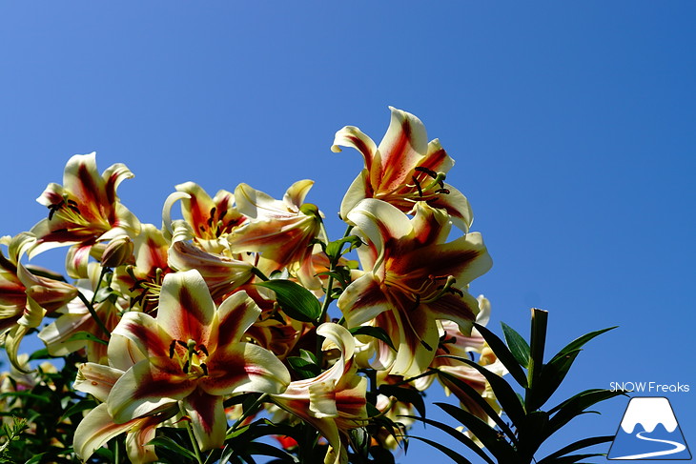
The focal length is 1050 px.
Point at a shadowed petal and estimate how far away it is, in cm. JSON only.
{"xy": [244, 371], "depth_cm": 102.6}
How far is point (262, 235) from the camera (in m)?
1.173
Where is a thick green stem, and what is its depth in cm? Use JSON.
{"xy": [93, 313], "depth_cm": 128.9}
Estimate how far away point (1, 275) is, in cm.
131.0
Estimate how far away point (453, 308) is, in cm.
110.8
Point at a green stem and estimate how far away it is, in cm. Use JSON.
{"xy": [328, 292], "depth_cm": 114.2}
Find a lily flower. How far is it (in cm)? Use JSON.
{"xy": [191, 358], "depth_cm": 103.3}
